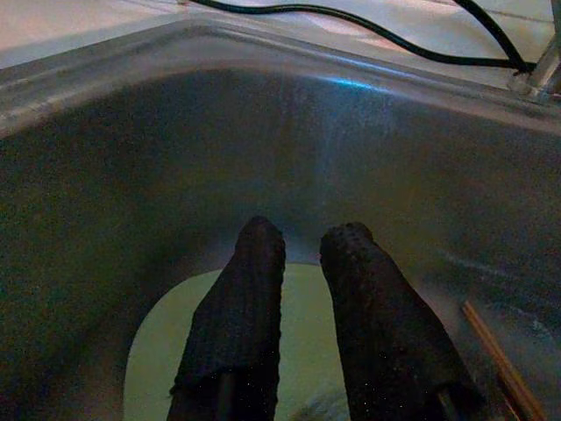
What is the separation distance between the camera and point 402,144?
0.23 m

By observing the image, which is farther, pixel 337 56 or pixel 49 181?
pixel 337 56

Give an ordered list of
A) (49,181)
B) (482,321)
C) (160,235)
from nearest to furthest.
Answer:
1. (49,181)
2. (160,235)
3. (482,321)

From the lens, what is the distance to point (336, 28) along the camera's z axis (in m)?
0.28

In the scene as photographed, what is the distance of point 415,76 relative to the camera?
0.23 m

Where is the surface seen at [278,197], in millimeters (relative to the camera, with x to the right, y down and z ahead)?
(-1, -8, 269)

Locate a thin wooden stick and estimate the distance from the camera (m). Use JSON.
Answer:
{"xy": [499, 360], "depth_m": 0.262}

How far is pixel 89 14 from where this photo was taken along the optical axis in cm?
26.2

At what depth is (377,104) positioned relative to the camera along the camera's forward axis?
22.7cm

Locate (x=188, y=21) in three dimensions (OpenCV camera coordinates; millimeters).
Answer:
(-69, -142, 265)

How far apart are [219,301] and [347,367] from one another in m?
0.03

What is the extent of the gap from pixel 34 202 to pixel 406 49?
26.4 centimetres

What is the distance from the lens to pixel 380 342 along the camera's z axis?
61mm

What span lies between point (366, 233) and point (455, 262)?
220 millimetres

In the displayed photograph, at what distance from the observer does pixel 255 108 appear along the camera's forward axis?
0.761 feet

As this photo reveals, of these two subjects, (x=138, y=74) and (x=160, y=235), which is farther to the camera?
(x=160, y=235)

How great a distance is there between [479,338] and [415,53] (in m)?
0.23

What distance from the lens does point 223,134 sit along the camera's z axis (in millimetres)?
231
